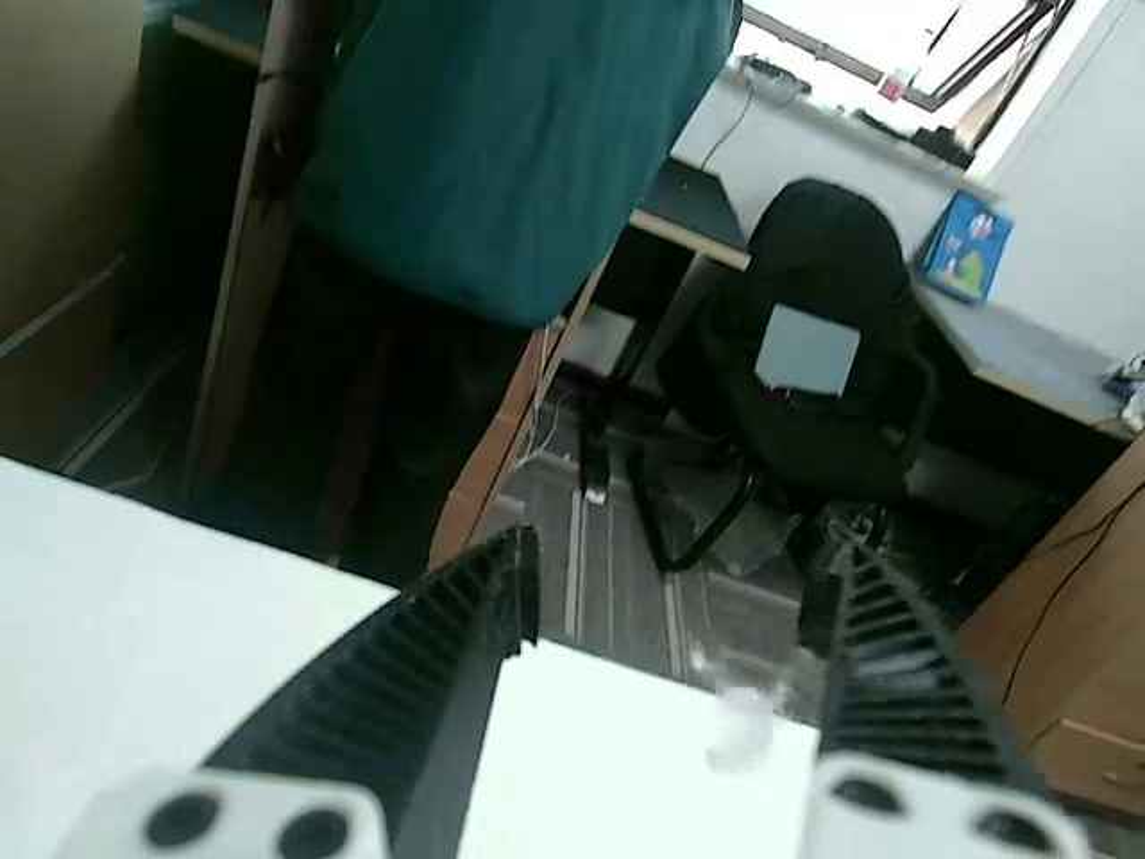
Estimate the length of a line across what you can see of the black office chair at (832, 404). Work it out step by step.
Physical span ≈ 77.0 cm
Edge pixels: (666, 352), (924, 433)
Span in the image = √((924 − 666)² + (433 − 352)²) = 270 px
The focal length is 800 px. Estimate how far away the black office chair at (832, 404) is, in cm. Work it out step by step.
Distance from the camera = focal length × physical span ÷ span in the image = 800 × 77.0 ÷ 270 = 228.1 cm
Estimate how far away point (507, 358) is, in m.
1.24
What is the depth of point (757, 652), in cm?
203.8
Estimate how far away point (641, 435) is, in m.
2.70
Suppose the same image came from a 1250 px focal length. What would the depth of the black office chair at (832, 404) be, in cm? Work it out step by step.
Distance from the camera = focal length × physical span ÷ span in the image = 1250 × 77.0 ÷ 270 = 356.5 cm
